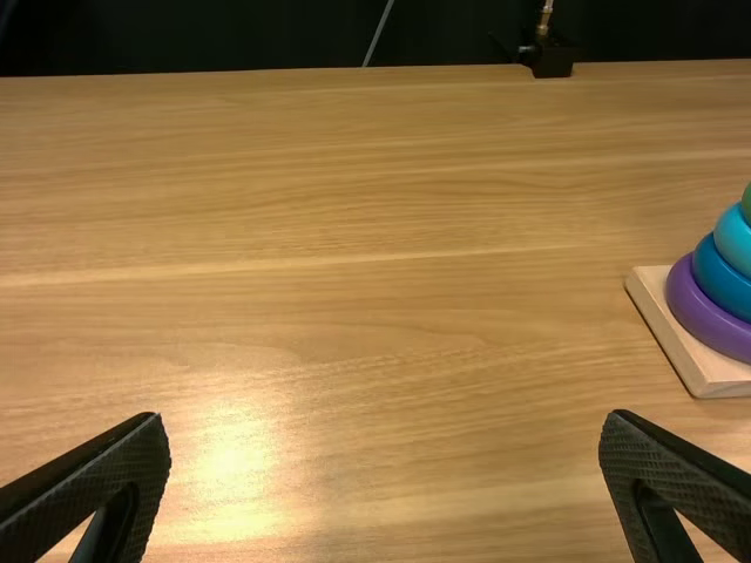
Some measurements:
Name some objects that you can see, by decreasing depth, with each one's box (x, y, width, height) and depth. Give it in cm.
1. colorful ring stacking toy: [665, 255, 86, 109]; 22.5 cm
2. colorful ring stacking toy: [692, 235, 59, 88]; 22.1 cm

